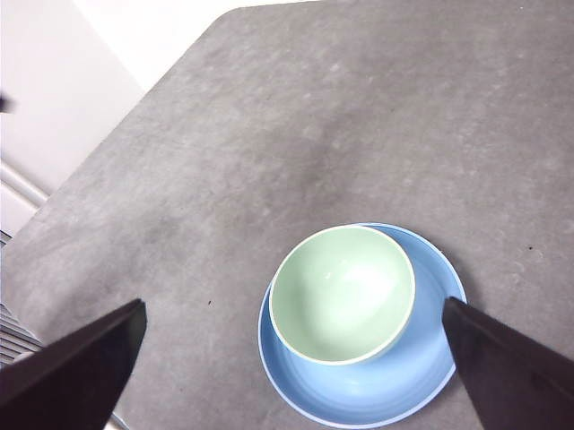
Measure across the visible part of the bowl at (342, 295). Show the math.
Real size ≈ 13.3 cm
Opposite edges: (270, 295), (414, 295)
Size in pixels = 414 - 270 = 144 px
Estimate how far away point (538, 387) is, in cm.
8.0
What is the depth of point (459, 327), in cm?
11.0
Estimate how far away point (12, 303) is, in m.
0.626
